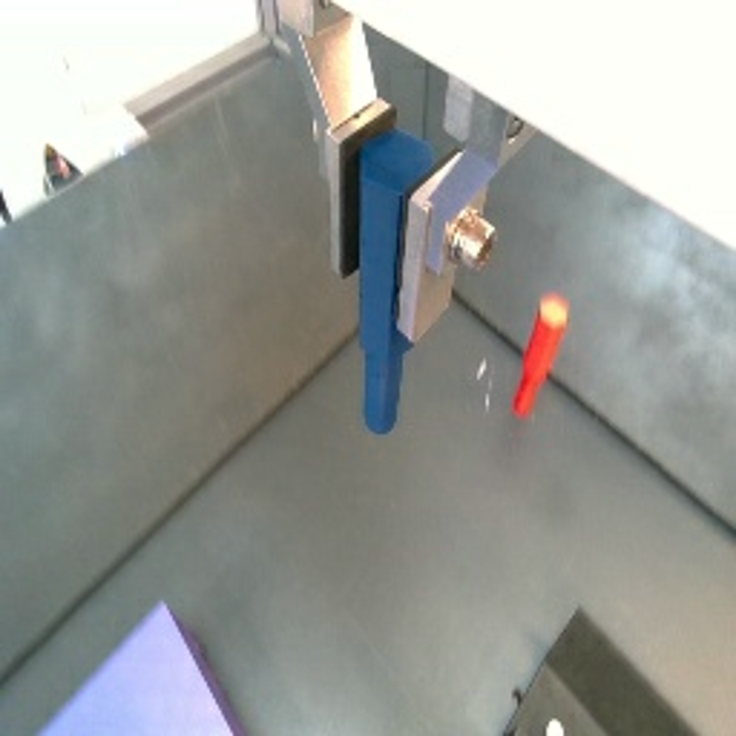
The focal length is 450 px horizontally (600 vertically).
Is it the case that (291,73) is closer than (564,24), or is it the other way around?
(564,24)

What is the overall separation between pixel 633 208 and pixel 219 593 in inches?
16.26

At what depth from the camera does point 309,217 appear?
0.443 meters

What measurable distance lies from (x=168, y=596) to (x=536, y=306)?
38.6 centimetres

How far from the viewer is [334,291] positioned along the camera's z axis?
1.513 ft

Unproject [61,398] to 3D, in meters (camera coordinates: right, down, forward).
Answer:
(-0.227, 0.015, 0.340)

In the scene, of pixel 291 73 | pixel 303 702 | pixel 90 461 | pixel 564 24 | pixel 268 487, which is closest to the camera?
pixel 564 24

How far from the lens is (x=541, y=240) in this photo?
0.432 meters

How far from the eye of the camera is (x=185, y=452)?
389 mm

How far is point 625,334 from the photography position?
402 mm

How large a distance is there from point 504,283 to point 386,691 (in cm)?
30.7

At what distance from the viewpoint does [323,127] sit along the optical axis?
13.1cm

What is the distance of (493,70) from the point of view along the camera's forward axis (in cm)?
7.4

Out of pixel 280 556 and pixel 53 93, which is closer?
pixel 280 556

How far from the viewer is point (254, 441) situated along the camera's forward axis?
422 mm

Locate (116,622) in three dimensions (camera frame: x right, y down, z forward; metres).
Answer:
(-0.190, 0.147, 0.349)

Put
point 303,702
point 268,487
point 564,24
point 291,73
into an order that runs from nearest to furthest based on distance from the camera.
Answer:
point 564,24
point 303,702
point 268,487
point 291,73

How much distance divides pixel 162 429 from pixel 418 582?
23.2cm

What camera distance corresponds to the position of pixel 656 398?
39.3 cm

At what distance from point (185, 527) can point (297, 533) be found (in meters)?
0.097

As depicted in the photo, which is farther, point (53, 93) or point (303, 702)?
point (53, 93)

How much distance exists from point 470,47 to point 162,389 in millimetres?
358

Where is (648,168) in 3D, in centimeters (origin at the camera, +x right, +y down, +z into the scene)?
(4.2, -2.2, 6.4)
